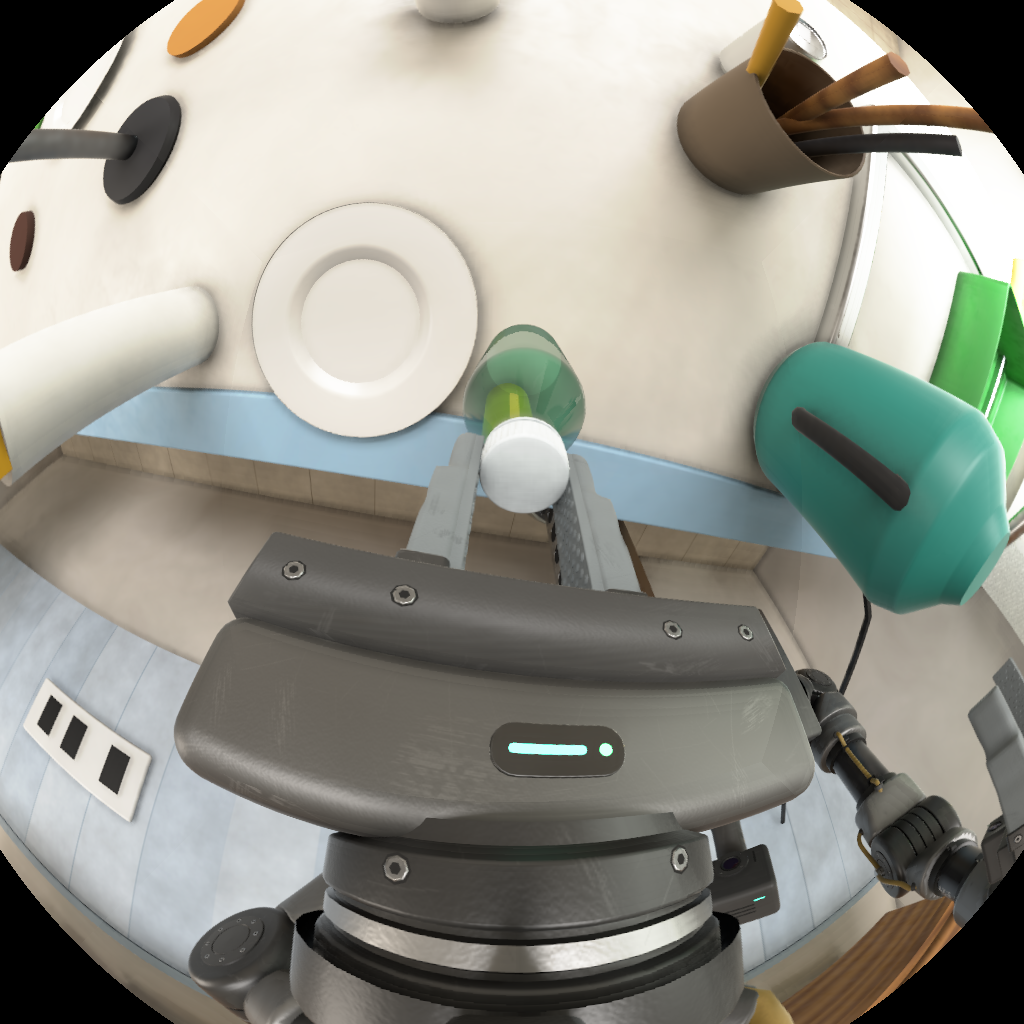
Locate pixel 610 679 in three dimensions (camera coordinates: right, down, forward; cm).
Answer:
(1.6, 2.8, 5.6)

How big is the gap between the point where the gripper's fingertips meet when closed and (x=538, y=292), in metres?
0.241

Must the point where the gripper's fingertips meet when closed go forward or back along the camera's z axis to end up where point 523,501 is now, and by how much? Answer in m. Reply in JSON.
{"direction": "back", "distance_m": 0.018}

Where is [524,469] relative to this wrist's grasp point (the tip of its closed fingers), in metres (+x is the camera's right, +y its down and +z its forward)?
(0.001, 0.005, -0.025)

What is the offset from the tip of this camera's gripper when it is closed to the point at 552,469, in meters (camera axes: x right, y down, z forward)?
(0.011, 0.005, -0.025)

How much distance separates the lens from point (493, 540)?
62.01 inches

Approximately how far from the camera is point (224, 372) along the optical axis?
321mm

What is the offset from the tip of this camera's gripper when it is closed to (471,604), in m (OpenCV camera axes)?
(-0.010, 0.035, -0.091)

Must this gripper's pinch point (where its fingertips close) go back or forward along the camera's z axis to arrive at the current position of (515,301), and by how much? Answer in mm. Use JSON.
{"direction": "forward", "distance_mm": 157}

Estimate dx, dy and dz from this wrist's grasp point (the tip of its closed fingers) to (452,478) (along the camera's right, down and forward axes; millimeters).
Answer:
(-21, 9, -39)

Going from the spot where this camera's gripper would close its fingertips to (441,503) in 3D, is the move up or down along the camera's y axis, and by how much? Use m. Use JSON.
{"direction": "down", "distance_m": 0.017}

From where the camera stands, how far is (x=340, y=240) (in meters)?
0.249

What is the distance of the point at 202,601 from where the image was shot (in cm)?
93.2

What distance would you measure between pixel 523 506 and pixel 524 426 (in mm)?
29

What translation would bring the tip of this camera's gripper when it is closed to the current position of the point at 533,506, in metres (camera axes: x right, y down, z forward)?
(0.005, 0.018, -0.017)

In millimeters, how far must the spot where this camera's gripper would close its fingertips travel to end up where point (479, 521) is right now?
1425

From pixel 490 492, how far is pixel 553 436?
3.0 cm

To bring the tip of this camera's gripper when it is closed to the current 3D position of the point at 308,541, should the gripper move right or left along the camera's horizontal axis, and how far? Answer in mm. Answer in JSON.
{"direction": "left", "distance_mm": 42}

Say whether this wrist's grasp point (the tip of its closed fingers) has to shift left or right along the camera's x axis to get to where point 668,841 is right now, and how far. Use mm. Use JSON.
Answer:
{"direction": "right", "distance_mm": 16}

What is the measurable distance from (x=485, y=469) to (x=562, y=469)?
0.087ft
